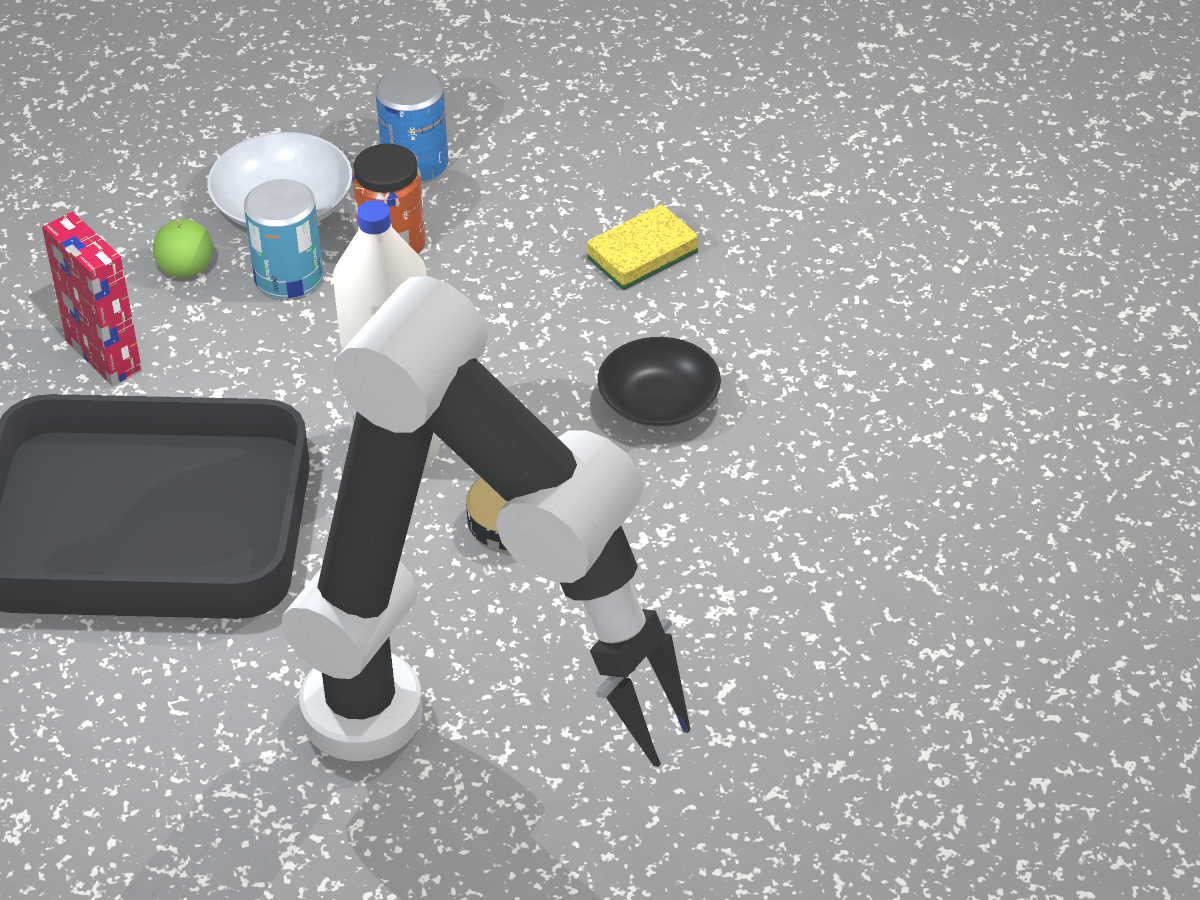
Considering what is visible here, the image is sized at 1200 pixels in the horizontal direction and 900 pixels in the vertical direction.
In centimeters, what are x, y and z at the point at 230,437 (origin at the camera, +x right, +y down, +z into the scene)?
(-37.2, -1.3, 278.9)

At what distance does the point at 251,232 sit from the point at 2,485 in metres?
0.38

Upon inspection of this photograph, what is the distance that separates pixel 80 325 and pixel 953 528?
0.91 m

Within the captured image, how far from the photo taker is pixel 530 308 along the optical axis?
2920mm

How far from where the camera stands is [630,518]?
2.71 metres

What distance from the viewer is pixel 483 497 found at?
2.68 m

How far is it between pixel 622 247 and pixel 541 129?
24.8 centimetres

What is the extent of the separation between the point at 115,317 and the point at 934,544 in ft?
2.79

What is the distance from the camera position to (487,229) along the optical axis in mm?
3008

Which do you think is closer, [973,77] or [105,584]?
[105,584]

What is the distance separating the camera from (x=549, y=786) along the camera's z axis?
97.76 inches

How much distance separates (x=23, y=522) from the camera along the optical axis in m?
2.71

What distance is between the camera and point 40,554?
268.3cm

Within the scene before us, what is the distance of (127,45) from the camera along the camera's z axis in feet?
10.64

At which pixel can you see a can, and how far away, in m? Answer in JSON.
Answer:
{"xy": [414, 117], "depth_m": 2.992}

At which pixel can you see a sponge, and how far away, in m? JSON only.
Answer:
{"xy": [642, 246], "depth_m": 2.946}

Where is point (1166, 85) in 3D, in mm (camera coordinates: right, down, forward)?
(647, -416, 3163)

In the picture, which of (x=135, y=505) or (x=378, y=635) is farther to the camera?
(x=135, y=505)

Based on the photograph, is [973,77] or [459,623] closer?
[459,623]
